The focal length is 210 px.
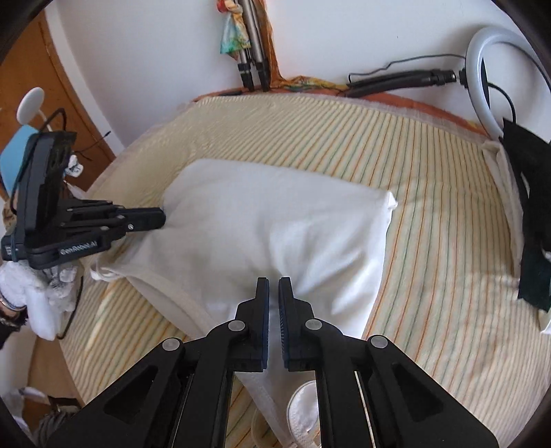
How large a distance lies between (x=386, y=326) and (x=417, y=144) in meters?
0.213

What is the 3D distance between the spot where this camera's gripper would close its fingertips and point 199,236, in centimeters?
6.7

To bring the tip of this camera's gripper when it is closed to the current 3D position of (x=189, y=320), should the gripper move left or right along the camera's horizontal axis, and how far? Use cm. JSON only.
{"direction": "left", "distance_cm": 5.5}

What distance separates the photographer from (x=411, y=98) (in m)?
0.285

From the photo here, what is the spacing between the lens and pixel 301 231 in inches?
5.20

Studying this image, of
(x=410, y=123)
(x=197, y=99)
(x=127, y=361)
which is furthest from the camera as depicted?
(x=197, y=99)

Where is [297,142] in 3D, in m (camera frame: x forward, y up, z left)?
(0.233, 0.101, -0.030)

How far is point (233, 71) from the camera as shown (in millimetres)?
442

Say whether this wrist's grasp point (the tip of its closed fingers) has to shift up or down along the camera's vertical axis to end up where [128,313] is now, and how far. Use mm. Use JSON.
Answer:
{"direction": "down", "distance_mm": 38}

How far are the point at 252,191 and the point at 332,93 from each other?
30.6 cm

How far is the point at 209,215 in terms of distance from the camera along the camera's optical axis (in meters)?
0.161

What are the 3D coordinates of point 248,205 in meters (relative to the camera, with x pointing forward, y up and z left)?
(0.156, 0.017, 0.017)

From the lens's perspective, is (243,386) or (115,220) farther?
(115,220)

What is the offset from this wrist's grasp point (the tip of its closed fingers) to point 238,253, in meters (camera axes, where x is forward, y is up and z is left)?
(0.007, 0.020, 0.022)

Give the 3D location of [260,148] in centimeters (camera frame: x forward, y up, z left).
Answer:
(24.1, 9.6, 1.3)

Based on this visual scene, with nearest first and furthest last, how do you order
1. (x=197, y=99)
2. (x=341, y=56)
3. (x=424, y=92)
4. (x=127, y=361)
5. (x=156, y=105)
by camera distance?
(x=127, y=361)
(x=424, y=92)
(x=341, y=56)
(x=197, y=99)
(x=156, y=105)

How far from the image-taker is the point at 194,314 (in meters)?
0.121

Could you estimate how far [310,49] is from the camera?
31.2 centimetres

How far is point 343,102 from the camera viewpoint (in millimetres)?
283

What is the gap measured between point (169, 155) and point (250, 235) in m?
0.246

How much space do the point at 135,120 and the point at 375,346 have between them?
4.352ft

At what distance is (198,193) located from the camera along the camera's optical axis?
181 mm

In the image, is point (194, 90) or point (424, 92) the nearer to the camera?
point (424, 92)

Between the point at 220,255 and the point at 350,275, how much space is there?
0.084 m

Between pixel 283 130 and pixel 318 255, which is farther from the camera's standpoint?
pixel 283 130

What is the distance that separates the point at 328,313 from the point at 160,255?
13.5cm

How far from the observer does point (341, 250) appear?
0.119 metres
